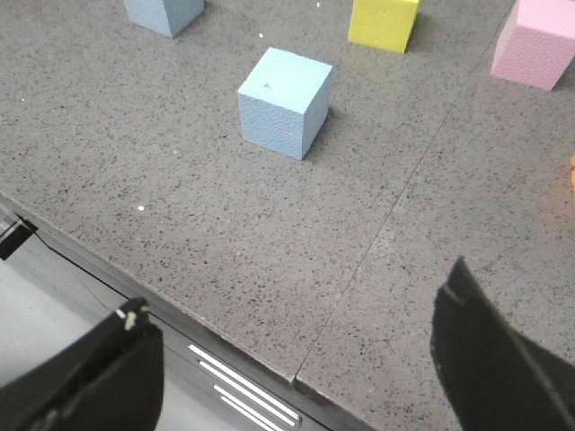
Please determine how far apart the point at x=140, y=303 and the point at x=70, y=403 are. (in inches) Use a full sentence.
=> The straight-line distance between the point at x=140, y=303 and the point at x=70, y=403 is 1.4 in.
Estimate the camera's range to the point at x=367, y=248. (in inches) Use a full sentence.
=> The camera is separated from the point at x=367, y=248 by 13.7 in.
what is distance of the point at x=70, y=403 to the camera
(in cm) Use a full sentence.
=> The distance from the camera to the point at x=70, y=403 is 7.3 cm.
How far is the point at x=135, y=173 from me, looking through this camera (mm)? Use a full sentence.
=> The estimated depth of the point at x=135, y=173 from the camera is 387 mm.
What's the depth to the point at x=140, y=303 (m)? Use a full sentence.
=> Measured from the camera, the point at x=140, y=303 is 0.108 m away.
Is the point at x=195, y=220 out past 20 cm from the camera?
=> Yes.
